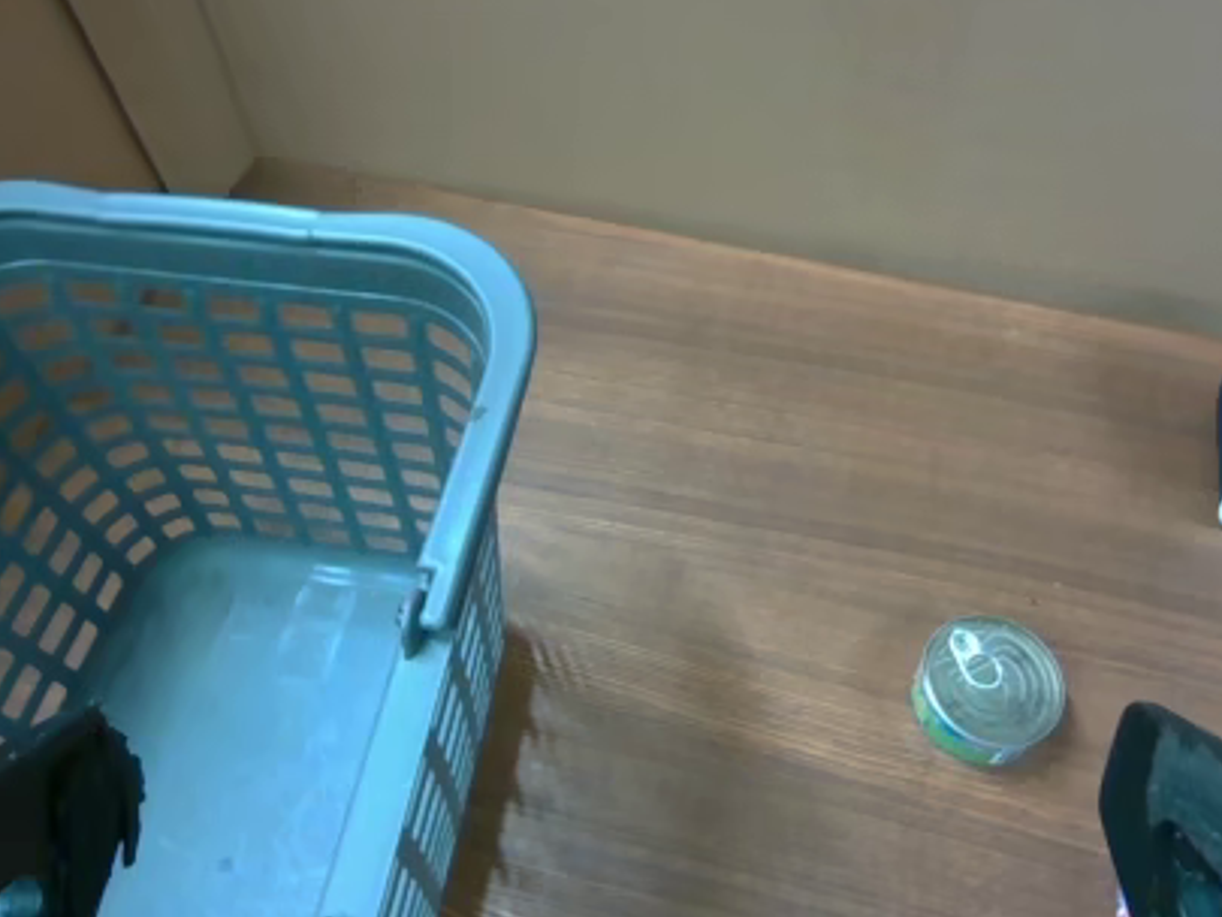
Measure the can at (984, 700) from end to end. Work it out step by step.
Actual span ≈ 8.1 cm
Edges: (956, 756), (1021, 627)
Span in the image = √((1021 - 956)² + (756 - 627)²) = 144 px
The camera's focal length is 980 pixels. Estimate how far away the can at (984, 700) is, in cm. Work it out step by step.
Distance from the camera = focal length · actual span / span in the image = 980 · 8.1 / 144 = 55.1 cm
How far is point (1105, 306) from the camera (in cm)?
74.0
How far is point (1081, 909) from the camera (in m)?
0.492
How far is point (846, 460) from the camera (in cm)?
66.2
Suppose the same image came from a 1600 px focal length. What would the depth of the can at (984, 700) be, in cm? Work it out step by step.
Distance from the camera = focal length · actual span / span in the image = 1600 · 8.1 / 144 = 90.0 cm
